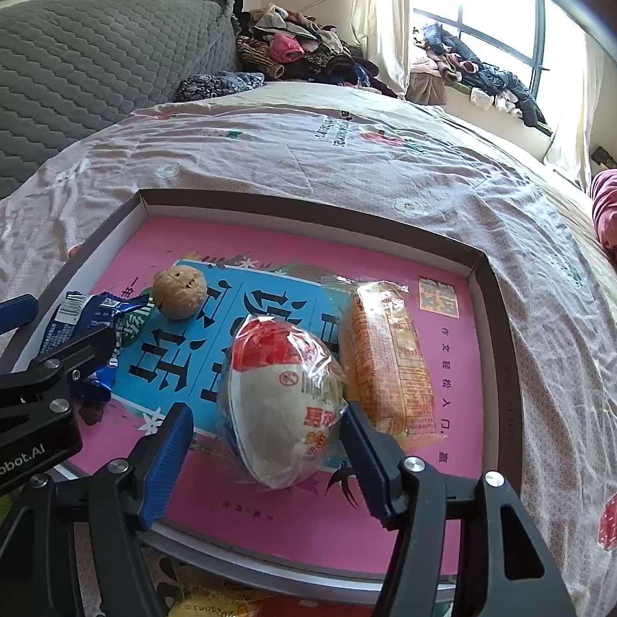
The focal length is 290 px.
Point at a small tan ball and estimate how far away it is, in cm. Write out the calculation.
Location: (180, 288)
Edge pixels: (179, 265), (179, 319)
Size in pixels = 319 - 265 = 54 px
Physical size ≈ 3.0 cm
Distance from the camera = focal length * physical size / size in pixels = 290 * 3.0 / 54 = 16.1 cm
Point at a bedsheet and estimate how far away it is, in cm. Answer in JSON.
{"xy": [338, 146], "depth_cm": 31.1}
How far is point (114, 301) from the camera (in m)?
0.150
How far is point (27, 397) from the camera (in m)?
0.085
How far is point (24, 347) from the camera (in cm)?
13.8
